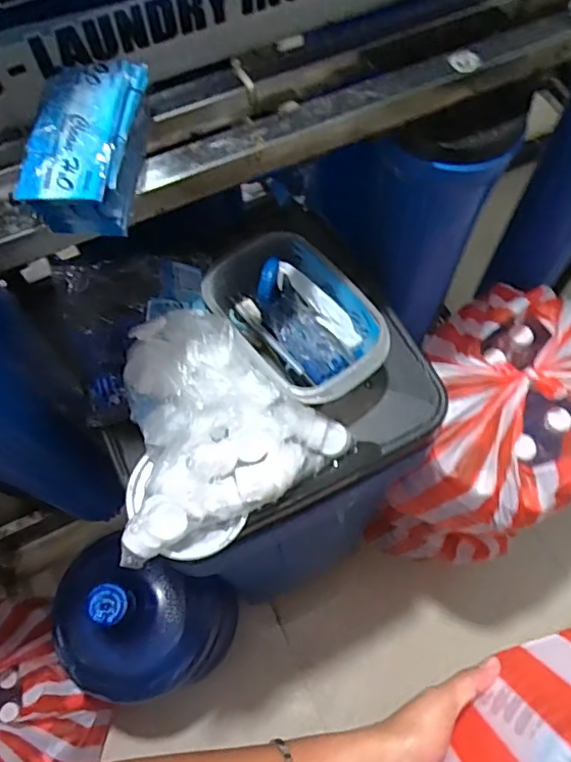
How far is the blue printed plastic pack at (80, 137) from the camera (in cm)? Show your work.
Endpoints: (108, 60), (66, 233)
Actual size ≈ 11.2 cm
Apparent size = sqrt((108 - 66)^2 + (233 - 60)^2) = 178 px
Focal length ≈ 580 px
Distance from the camera = focal length * actual size / apparent size = 580 * 11.2 / 178 = 36.5 cm
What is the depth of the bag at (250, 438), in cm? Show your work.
Endpoints: (168, 311), (167, 554)
Actual size ≈ 21.8 cm
Apparent size = sqrt((168 - 167)^2 + (554 - 311)^2) = 243 px
Distance from the camera = focal length * actual size / apparent size = 580 * 21.8 / 243 = 52.0 cm
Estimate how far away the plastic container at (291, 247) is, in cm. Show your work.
Endpoints: (233, 249), (363, 382)
Actual size ≈ 17.9 cm
Apparent size = sqrt((363 - 233)^2 + (382 - 249)^2) = 186 px
Distance from the camera = focal length * actual size / apparent size = 580 * 17.9 / 186 = 55.8 cm
